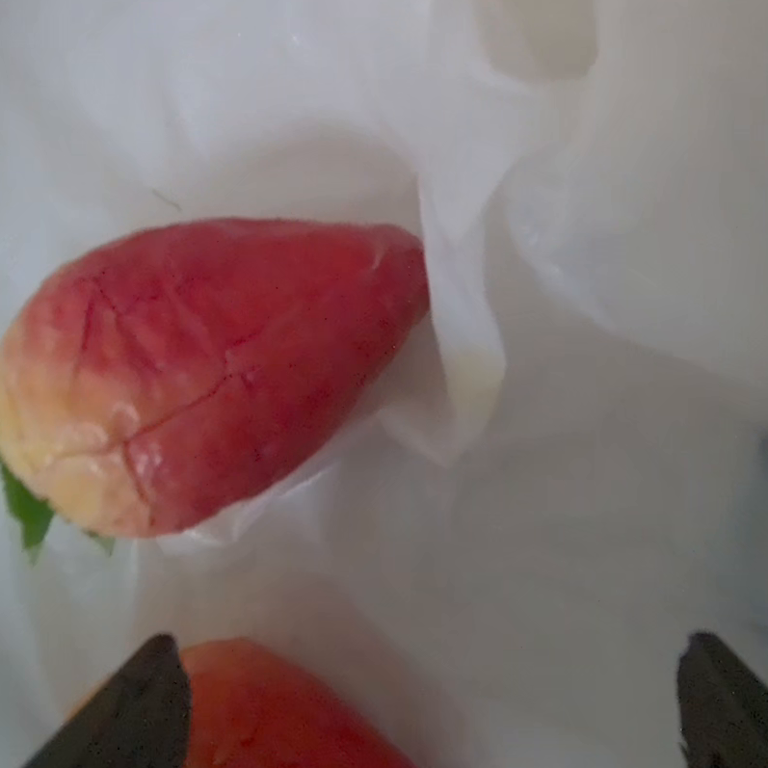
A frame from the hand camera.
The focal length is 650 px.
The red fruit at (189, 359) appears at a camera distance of 96 mm.
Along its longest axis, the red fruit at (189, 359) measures 78 mm.
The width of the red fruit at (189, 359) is 44 mm.
